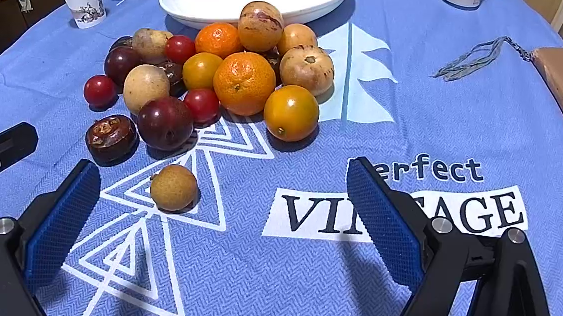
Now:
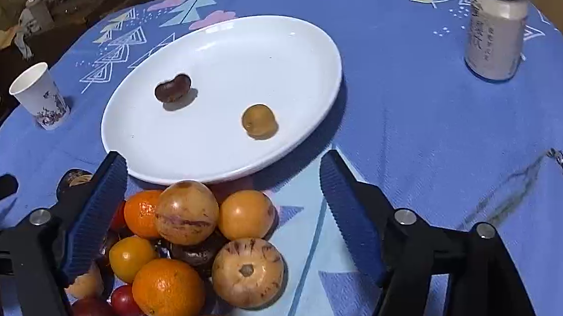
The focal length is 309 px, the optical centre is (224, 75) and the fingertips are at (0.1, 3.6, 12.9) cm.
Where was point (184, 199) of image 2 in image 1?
[263, 6]
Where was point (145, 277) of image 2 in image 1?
[231, 61]
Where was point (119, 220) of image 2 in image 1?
[186, 51]
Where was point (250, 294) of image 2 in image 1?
[316, 72]
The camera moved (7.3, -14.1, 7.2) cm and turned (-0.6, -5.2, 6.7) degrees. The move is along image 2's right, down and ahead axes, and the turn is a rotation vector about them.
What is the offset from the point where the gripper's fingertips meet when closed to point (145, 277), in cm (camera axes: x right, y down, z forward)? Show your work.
Same point in image 1: (231, 61)
Lens distortion: too large to triangulate
Depth by eye ≈ 15.6 cm
Right of the camera ≈ -4.9 cm
Down from the camera ≈ 12.5 cm
Offset = (right, down, depth) − fingertips = (-4.9, 12.5, 15.6) − (0.1, 3.6, 12.9) = (-5.0, 8.9, 2.7) cm
If I closed now, would that point be between the fingertips? no
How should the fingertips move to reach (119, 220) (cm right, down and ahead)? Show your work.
Same point in image 1: (186, 51)
Lens distortion: too large to triangulate
Depth by eye ≈ 21.9 cm
Right of the camera ≈ -8.5 cm
Down from the camera ≈ 11.7 cm
Offset = (right, down, depth) − fingertips = (-8.5, 11.7, 21.9) − (0.1, 3.6, 12.9) = (-8.6, 8.1, 9.0) cm
If I closed now, would that point be between the fingertips? no
